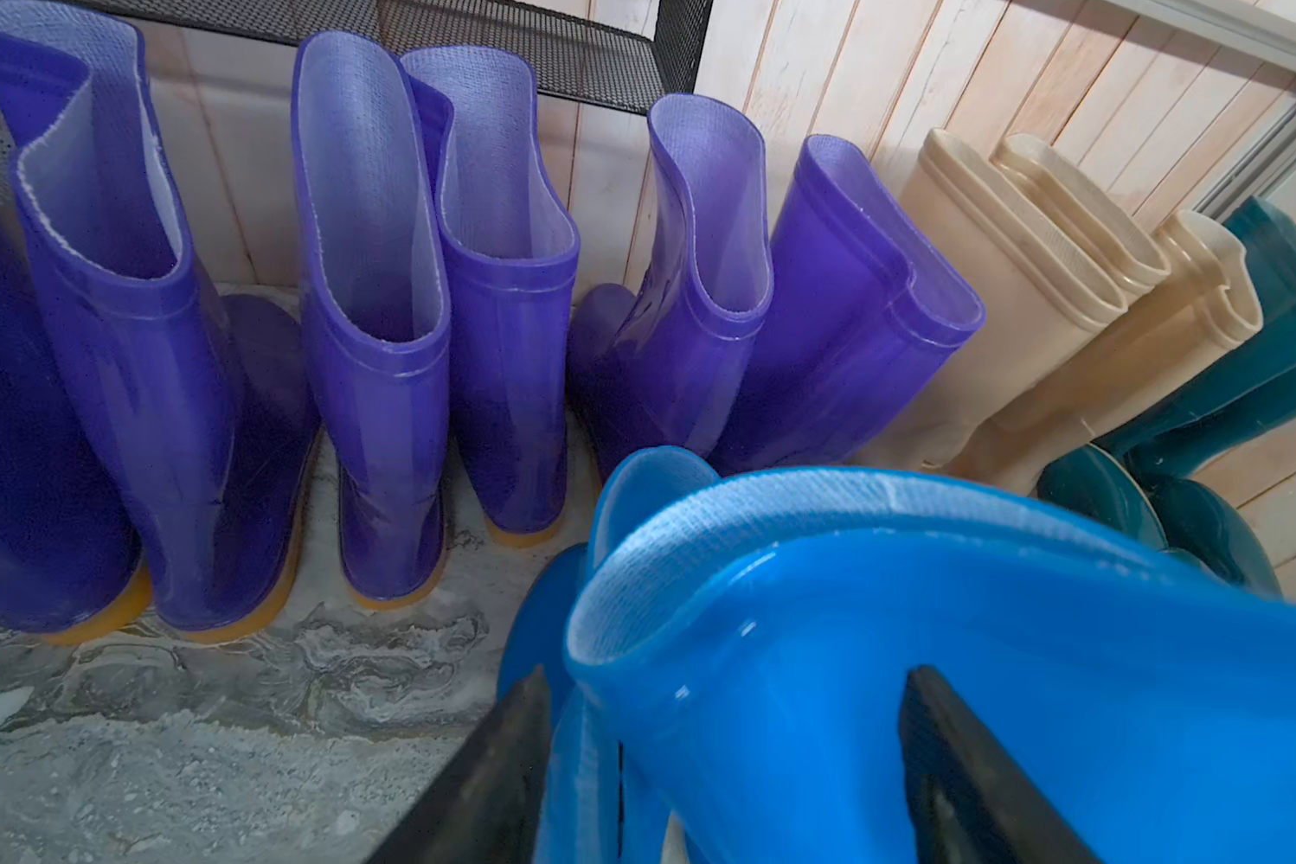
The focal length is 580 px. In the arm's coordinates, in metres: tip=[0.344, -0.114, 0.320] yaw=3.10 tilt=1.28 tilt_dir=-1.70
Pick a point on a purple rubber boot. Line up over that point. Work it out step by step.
Purple rubber boot: pixel (368, 368)
Going straight down, the gripper lands: below the picture
Gap right in the picture ≈ -0.100 m
Gap up in the picture ≈ 0.096 m
Picture right, in the arm's axes = (cos(yaw), sin(yaw)) = (cos(3.10), sin(3.10)) = (-0.999, 0.042)
Picture up, in the arm's axes = (-sin(yaw), cos(yaw)) = (-0.042, -0.999)
Move = gap right * picture right + gap up * picture up = -0.100 * (-0.999, 0.042) + 0.096 * (-0.042, -0.999) = (0.096, -0.100) m
Goal = tip + move = (0.344, -0.114) + (0.096, -0.100) = (0.440, -0.214) m
Length of the move = sqrt(0.096^2 + (-0.100)^2) = 0.139 m
Lined up before moving (within 0.02 m)? 0.139 >= 0.02, so no
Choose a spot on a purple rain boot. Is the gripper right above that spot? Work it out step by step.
Purple rain boot: pixel (495, 299)
Going straight down, the gripper lands: below the picture
Gap right in the picture ≈ -0.074 m
Gap up in the picture ≈ 0.138 m
Picture right, in the arm's axes = (cos(yaw), sin(yaw)) = (cos(3.10), sin(3.10)) = (-0.999, 0.042)
Picture up, in the arm's axes = (-sin(yaw), cos(yaw)) = (-0.042, -0.999)
Move = gap right * picture right + gap up * picture up = -0.074 * (-0.999, 0.042) + 0.138 * (-0.042, -0.999) = (0.068, -0.141) m
Goal = tip + move = (0.344, -0.114) + (0.068, -0.141) = (0.412, -0.255) m
Length of the move = sqrt(0.068^2 + (-0.141)^2) = 0.157 m
Lined up (within 0.02 m)? 0.157 >= 0.02, so no
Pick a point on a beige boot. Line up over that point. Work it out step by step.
Beige boot: pixel (1055, 299)
Going straight down, the gripper lands: below the picture
Gap right in the picture ≈ 0.207 m
Gap up in the picture ≈ 0.224 m
Picture right, in the arm's axes = (cos(yaw), sin(yaw)) = (cos(3.10), sin(3.10)) = (-0.999, 0.042)
Picture up, in the arm's axes = (-sin(yaw), cos(yaw)) = (-0.042, -0.999)
Move = gap right * picture right + gap up * picture up = 0.207 * (-0.999, 0.042) + 0.224 * (-0.042, -0.999) = (-0.216, -0.215) m
Goal = tip + move = (0.344, -0.114) + (-0.216, -0.215) = (0.128, -0.329) m
Length of the move = sqrt((-0.216)^2 + (-0.215)^2) = 0.305 m
Lined up before moving (within 0.02 m)? 0.305 >= 0.02, so no
